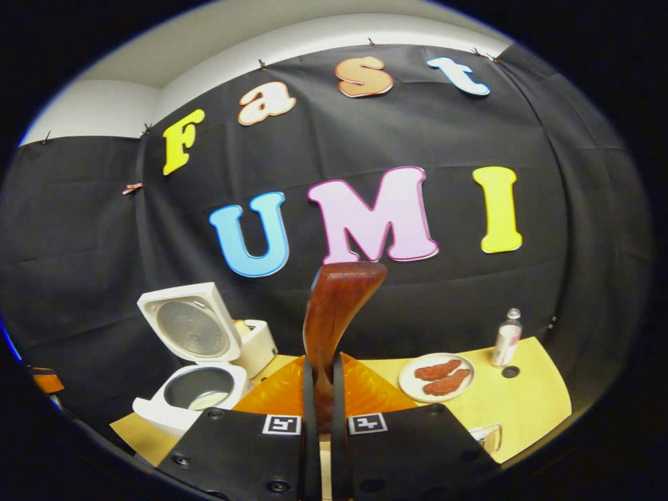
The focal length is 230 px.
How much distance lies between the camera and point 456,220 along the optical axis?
0.583 metres

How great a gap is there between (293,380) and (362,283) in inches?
2.72

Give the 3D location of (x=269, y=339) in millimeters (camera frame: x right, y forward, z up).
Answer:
(-219, 693, -351)

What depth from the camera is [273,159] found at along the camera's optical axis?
69.3cm

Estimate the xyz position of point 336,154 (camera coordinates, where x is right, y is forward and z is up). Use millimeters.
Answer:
(12, 643, 340)

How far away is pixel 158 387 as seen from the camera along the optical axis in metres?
0.719

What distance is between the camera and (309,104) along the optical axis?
0.628 meters

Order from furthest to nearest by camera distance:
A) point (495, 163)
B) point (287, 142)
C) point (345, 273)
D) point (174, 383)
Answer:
point (287, 142) > point (495, 163) > point (174, 383) > point (345, 273)

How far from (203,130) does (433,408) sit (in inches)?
43.24

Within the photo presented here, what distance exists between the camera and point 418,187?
598mm

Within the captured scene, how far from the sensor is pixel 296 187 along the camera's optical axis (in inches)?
27.16

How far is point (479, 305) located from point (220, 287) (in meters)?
0.936

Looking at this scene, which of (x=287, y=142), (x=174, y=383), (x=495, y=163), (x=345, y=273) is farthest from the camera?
(x=287, y=142)

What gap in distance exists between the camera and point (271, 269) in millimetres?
759

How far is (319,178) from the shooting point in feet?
2.195

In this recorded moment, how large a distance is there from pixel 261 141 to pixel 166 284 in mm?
777

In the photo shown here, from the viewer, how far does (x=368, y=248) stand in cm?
66.6

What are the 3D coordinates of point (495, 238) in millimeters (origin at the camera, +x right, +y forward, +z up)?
(499, 553, 45)

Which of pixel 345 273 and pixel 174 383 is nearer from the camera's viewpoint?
pixel 345 273

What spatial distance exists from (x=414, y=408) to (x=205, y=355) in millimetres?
563

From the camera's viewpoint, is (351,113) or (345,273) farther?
(351,113)

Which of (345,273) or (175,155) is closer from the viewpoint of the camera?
(345,273)

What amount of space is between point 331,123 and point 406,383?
0.890 metres
